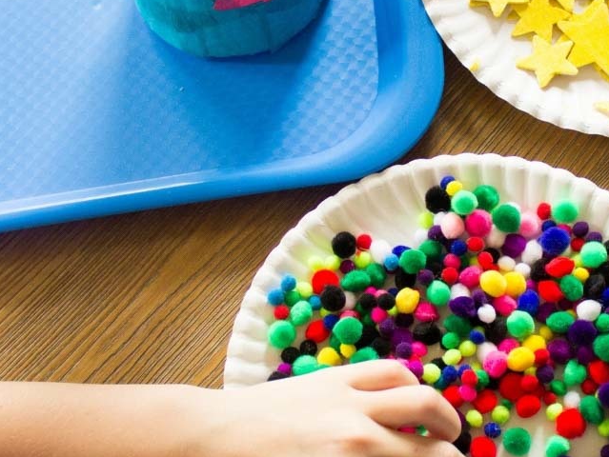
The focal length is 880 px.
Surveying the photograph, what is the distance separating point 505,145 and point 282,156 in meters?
0.15

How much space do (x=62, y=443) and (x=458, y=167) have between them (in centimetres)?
27

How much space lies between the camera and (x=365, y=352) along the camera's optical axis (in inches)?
19.8

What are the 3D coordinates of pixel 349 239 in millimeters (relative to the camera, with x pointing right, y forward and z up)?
(27, 524, -6)

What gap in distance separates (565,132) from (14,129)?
0.37m

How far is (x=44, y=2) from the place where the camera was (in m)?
0.66

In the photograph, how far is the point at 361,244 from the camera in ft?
1.73

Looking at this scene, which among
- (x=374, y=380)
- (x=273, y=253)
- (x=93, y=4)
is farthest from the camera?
(x=93, y=4)

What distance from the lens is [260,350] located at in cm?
51

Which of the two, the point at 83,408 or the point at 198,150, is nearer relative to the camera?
the point at 83,408

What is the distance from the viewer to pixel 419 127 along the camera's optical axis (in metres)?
0.55

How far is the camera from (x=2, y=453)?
46 centimetres

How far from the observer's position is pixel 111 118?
0.61 m

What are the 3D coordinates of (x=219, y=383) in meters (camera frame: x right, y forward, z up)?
(-0.05, 0.52, -0.09)

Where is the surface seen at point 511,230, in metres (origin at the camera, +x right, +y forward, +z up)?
(0.13, 0.52, 0.00)

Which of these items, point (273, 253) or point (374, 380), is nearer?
point (374, 380)

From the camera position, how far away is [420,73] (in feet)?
1.87

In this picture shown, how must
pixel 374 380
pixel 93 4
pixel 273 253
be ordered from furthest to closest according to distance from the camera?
1. pixel 93 4
2. pixel 273 253
3. pixel 374 380

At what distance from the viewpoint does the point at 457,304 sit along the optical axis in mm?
503

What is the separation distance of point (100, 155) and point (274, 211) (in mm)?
129

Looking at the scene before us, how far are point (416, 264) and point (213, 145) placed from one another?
0.17 m

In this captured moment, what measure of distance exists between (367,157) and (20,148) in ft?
0.78
